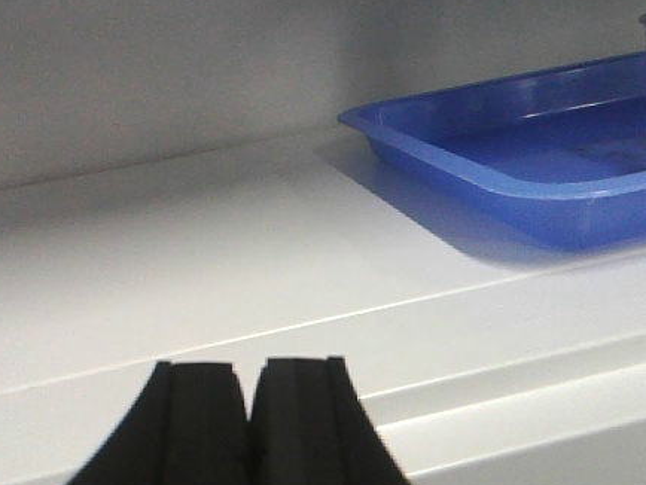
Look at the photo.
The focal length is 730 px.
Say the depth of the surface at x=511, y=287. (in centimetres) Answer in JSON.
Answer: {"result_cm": 28.1}
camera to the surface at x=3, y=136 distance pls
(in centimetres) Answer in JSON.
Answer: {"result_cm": 55.1}
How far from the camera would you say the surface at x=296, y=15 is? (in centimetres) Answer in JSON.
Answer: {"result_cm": 59.0}
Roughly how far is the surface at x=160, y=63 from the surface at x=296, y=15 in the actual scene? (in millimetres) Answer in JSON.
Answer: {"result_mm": 117}
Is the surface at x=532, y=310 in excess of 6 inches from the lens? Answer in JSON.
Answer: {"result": true}
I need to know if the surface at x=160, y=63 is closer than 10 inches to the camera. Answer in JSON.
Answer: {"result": false}
